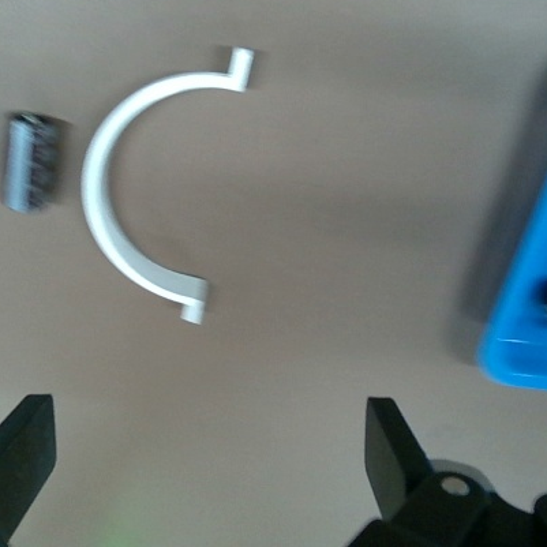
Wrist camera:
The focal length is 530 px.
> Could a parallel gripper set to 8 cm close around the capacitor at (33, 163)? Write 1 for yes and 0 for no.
1
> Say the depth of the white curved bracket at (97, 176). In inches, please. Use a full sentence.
Relative to the camera, the white curved bracket at (97, 176) sits at a depth of 14.0 in.
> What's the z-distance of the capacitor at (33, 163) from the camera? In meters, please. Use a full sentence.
The capacitor at (33, 163) is at a depth of 0.343 m.
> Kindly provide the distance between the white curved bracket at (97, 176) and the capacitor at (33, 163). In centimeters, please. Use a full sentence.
The actual distance between the white curved bracket at (97, 176) and the capacitor at (33, 163) is close to 4.1 cm.
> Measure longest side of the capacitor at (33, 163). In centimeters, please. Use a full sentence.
In the real world, the longest dimension of the capacitor at (33, 163) is about 6.5 cm.
